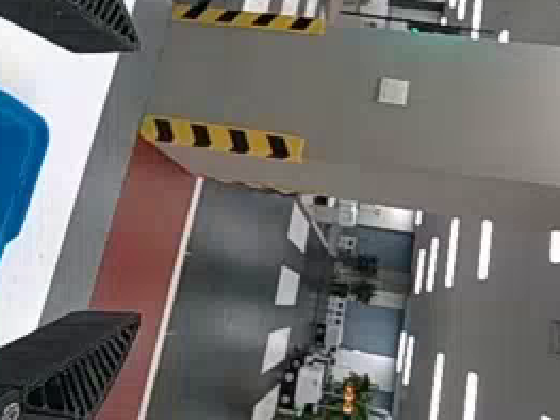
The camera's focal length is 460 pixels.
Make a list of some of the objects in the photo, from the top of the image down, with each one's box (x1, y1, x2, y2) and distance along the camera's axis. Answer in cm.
1. white wall switch: [377, 77, 409, 107]; 211.1 cm
2. green potted plant: [349, 281, 375, 305]; 1238.3 cm

